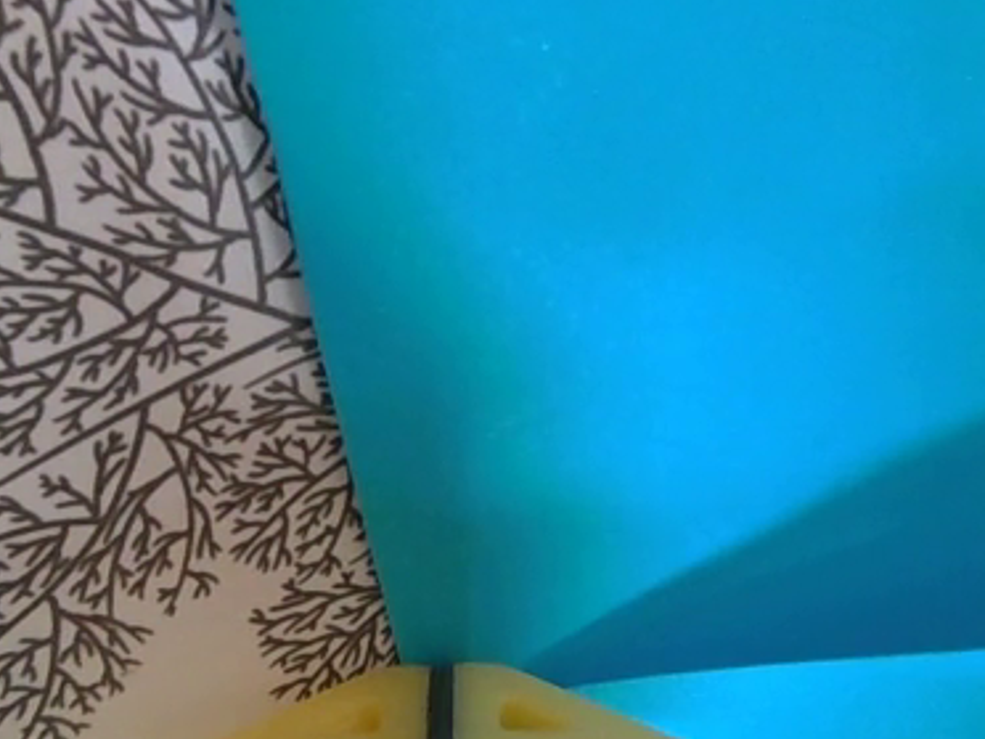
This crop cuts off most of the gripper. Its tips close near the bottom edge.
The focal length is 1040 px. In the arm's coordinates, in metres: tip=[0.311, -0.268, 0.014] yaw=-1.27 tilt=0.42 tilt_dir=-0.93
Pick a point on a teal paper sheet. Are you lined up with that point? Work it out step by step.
Teal paper sheet: at (761, 75)
Going straight down, the gripper lands at: (439, 712)
Gap right in the picture ≈ 0.028 m
Gap up in the picture ≈ 0.055 m
Picture right, in the arm's axes = (cos(yaw), sin(yaw)) = (cos(-1.27), sin(-1.27)) = (0.296, -0.955)
Picture up, in the arm's axes = (-sin(yaw), cos(yaw)) = (0.955, 0.296)
Move = gap right × picture right + gap up × picture up = 0.028 × (0.296, -0.955) + 0.055 × (0.955, 0.296) = (0.061, -0.010) m
Target = tip + move = (0.311, -0.268) + (0.061, -0.010) = (0.372, -0.278) m
Length of the move = √(0.061² + (-0.010)²) = 0.062 m
Lined up (within 0.02 m)? 0.062 ≥ 0.02, so no
